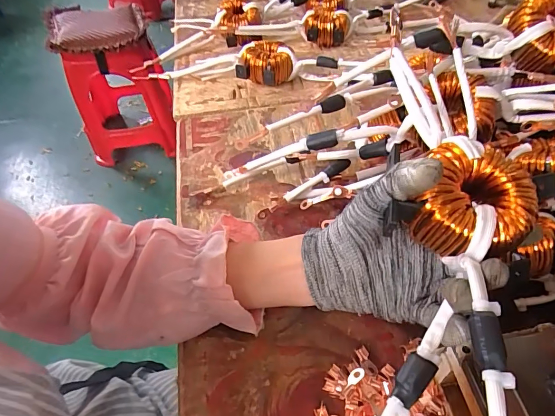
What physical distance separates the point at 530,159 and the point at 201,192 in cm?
34.0

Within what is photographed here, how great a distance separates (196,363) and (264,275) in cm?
10.1

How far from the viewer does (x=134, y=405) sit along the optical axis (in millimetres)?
366

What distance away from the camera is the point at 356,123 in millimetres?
390

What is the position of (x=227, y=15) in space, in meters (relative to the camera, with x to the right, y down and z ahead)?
(-0.085, -0.338, 0.682)

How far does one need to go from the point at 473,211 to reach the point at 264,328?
8.01 inches

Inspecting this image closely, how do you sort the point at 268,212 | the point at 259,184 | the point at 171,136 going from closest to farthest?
1. the point at 268,212
2. the point at 259,184
3. the point at 171,136

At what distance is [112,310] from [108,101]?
1.70 m

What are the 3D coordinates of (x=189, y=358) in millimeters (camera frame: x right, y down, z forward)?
(-74, 129, 319)

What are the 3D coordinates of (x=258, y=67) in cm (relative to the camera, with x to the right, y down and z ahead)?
(-2.7, -21.4, 58.4)

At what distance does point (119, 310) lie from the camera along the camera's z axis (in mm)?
307

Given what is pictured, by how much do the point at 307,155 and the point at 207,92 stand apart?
0.813ft

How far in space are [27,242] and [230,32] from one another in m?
0.52

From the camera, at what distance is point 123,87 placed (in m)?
1.74

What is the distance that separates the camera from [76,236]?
0.30 meters

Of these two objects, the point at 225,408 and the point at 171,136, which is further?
the point at 171,136

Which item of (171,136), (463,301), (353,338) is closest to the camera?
(463,301)

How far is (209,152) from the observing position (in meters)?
0.50

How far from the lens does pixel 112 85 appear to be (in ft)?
5.74

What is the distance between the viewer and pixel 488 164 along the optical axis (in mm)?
235

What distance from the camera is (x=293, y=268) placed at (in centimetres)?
28.2

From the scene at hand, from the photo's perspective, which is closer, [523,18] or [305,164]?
[523,18]

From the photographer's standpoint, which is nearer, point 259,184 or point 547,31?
point 547,31
